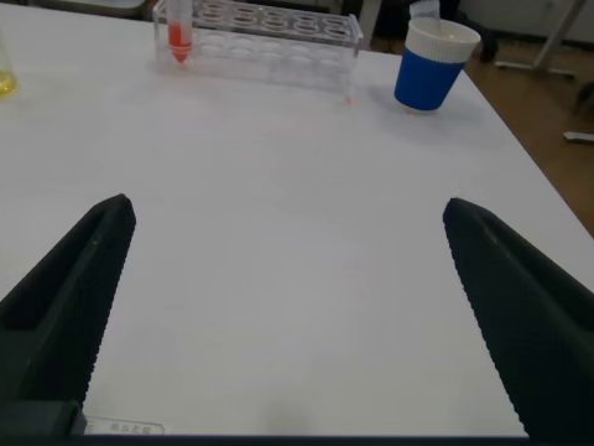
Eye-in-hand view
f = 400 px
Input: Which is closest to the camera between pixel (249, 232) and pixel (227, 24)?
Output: pixel (249, 232)
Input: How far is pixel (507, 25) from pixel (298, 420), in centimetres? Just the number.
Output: 390.0
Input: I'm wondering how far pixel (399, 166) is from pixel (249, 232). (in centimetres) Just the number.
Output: 18.4
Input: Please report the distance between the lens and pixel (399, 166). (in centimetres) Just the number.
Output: 41.6
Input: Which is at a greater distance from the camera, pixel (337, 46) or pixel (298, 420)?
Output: pixel (337, 46)
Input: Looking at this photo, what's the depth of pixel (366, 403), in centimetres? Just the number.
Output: 23.2
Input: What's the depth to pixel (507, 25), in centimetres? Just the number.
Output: 333.2
